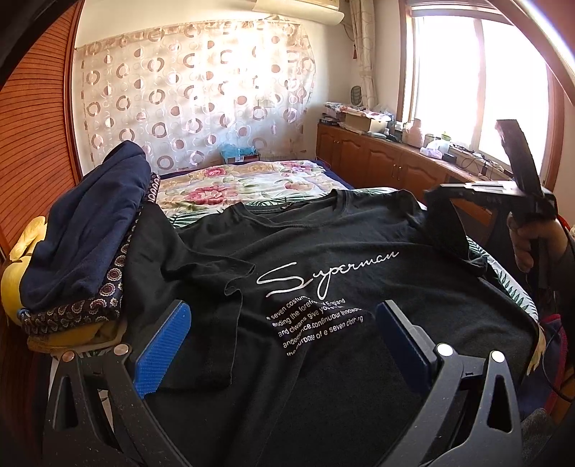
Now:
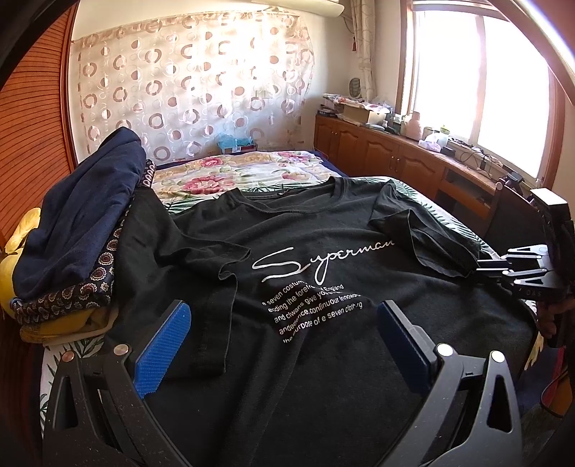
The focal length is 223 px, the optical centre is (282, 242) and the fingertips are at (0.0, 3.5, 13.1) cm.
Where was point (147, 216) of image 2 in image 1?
[154, 232]
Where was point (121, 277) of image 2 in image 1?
[129, 292]
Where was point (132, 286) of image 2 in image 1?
[141, 302]
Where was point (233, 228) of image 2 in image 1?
[238, 243]
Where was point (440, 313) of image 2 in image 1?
[440, 324]
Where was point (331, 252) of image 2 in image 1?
[333, 266]
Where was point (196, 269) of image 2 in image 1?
[201, 285]
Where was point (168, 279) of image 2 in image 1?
[175, 294]
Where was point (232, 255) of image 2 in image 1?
[237, 270]
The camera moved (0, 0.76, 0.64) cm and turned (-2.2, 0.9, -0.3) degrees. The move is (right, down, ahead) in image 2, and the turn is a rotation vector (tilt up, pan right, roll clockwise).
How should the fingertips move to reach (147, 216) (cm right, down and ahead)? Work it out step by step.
Match in image 1: (154, 232)
Lens distortion: too large to triangulate
Depth ≈ 20.6 cm
Right of the camera ≈ -14.4 cm
Down from the camera ≈ -2.8 cm
Offset = (right, down, depth) - fingertips = (-14.4, -2.8, 20.6) - (0.0, 3.5, 13.1) = (-14.4, -6.3, 7.5) cm
Between the fingers? no
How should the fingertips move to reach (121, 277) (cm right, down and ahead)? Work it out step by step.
Match in image 1: (129, 292)
Lens distortion: too large to triangulate
Depth ≈ 14.6 cm
Right of the camera ≈ -13.2 cm
Down from the camera ≈ 2.9 cm
Offset = (right, down, depth) - fingertips = (-13.2, 2.9, 14.6) - (0.0, 3.5, 13.1) = (-13.2, -0.6, 1.5) cm
Between the fingers? no
